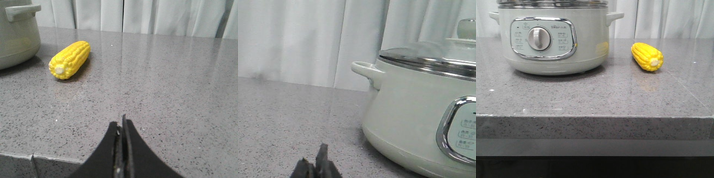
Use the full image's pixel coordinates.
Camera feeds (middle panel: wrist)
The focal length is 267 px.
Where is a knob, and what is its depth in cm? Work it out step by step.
Pixel: (474, 28)
Opposite edges: (474, 39), (475, 19)
Size in the image = sqrt((475 - 474)**2 + (39 - 19)**2) = 20 px
Real size ~ 2.5 cm
Distance = focal length * real size / size in the image = 267 * 2.5 / 20 = 33.4 cm
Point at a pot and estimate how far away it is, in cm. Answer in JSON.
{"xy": [427, 125], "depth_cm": 30.0}
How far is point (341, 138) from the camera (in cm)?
43.0
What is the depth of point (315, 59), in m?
0.76
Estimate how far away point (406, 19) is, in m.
0.72
